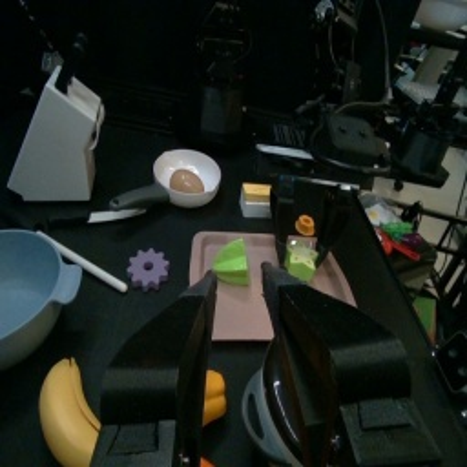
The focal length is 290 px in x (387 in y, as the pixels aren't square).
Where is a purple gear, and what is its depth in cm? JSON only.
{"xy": [146, 270], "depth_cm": 36.6}
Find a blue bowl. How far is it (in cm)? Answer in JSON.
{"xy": [26, 292], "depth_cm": 31.6}
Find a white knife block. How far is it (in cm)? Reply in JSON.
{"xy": [55, 139], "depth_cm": 38.6}
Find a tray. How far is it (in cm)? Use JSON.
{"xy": [234, 311], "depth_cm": 35.8}
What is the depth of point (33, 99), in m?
0.632
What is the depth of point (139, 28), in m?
0.682
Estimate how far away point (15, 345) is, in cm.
24.0
